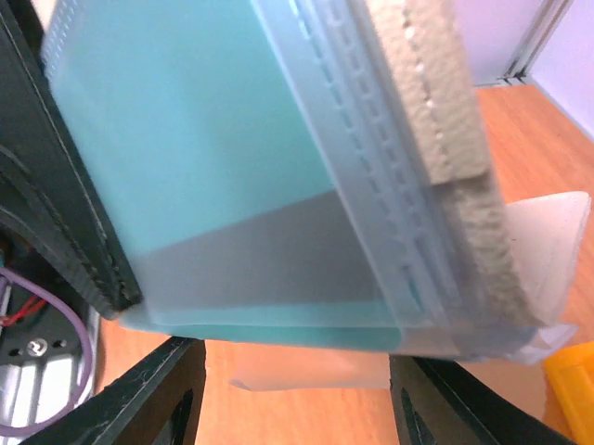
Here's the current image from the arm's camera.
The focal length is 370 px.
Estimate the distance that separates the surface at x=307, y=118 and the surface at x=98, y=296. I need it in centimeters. about 6.5cm
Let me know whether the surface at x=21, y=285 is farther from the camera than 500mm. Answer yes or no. no
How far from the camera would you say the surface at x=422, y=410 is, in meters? about 0.077m
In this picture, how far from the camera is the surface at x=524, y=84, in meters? about 0.650m
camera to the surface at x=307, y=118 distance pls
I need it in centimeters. about 4.3cm
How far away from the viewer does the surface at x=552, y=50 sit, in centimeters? about 64.7cm
